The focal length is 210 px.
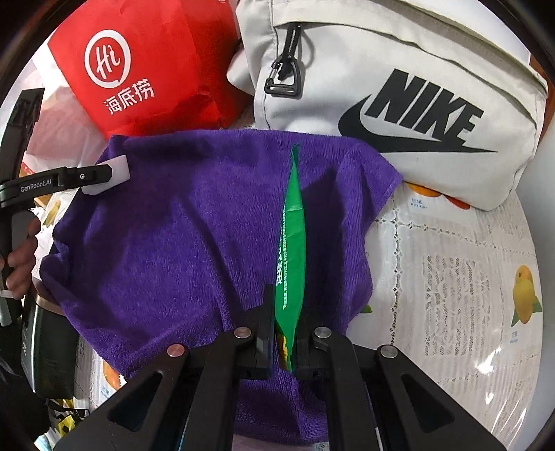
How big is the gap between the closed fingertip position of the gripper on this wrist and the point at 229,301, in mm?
37

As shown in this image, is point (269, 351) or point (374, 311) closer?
point (269, 351)

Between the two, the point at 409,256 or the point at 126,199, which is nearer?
the point at 409,256

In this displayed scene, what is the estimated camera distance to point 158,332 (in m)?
0.129

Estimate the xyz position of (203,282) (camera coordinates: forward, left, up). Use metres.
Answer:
(0.143, 0.056, -0.033)

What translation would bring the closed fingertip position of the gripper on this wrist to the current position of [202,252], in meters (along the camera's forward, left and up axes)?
(0.023, 0.061, 0.024)

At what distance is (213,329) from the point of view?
0.405 ft

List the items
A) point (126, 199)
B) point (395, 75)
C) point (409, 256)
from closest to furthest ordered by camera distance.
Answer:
1. point (395, 75)
2. point (409, 256)
3. point (126, 199)

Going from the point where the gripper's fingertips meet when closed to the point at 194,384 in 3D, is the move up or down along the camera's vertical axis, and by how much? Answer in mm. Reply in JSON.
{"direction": "down", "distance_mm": 17}

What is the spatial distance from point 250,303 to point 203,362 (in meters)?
0.071

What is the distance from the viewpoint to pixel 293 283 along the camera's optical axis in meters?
0.087

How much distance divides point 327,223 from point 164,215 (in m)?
0.145

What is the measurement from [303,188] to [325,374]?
13.6 cm

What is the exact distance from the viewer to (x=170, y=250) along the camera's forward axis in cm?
16.1

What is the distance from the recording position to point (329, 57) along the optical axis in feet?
0.354

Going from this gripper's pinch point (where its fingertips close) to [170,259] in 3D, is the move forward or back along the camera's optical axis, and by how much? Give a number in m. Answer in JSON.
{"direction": "forward", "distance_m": 0.028}

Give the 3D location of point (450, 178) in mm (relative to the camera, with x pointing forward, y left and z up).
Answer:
(137, -145, 50)

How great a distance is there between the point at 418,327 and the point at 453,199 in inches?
5.21

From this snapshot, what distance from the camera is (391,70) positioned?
97mm

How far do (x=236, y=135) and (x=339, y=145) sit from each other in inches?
3.61

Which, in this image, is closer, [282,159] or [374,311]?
[374,311]

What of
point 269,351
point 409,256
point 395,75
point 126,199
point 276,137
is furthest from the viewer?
point 126,199

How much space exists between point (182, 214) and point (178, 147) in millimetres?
80

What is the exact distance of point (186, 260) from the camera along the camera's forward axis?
0.153 metres

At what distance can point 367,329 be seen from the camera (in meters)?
0.123

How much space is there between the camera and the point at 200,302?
0.447 feet

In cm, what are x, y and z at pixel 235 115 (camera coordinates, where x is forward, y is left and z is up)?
(22.9, 5.8, 14.8)
